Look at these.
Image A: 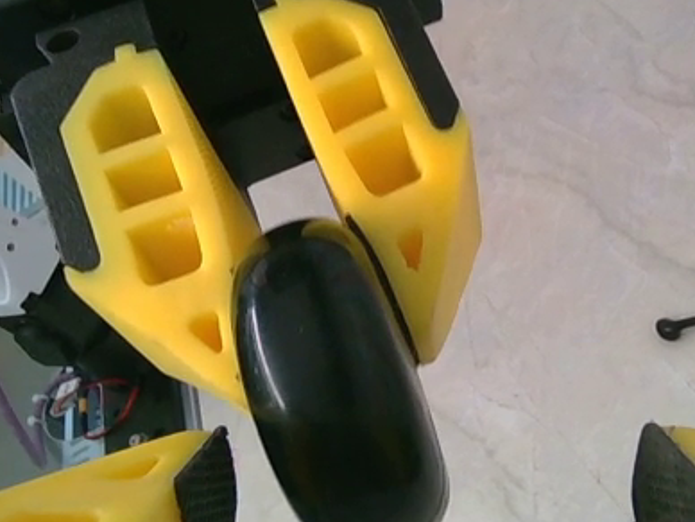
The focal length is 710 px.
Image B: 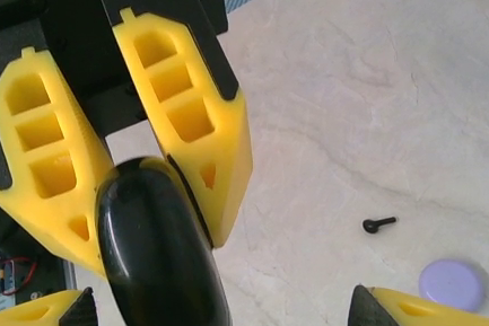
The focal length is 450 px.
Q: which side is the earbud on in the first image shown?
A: right
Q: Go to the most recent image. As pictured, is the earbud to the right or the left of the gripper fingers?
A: right
